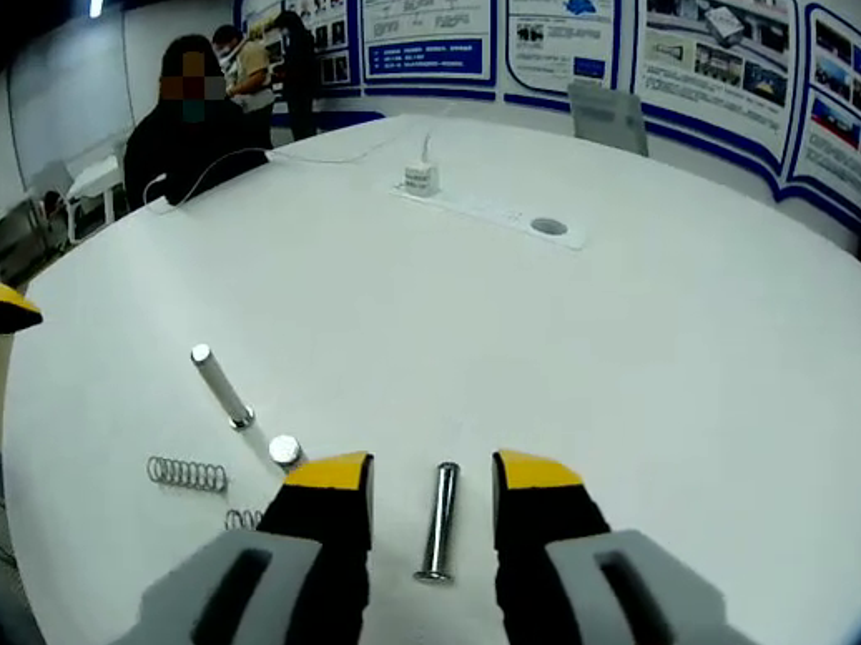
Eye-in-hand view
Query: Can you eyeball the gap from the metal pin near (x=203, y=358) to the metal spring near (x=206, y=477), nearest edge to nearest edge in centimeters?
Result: 3 cm
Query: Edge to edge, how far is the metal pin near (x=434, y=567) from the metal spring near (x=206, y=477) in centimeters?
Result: 11 cm
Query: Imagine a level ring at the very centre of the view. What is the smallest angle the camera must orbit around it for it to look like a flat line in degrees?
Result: 42°
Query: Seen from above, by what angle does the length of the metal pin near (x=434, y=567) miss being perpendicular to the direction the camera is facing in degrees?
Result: 85°
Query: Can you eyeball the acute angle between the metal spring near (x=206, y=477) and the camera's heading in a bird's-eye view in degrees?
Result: 84°
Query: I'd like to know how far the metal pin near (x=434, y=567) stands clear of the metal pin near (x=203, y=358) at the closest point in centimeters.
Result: 11 cm
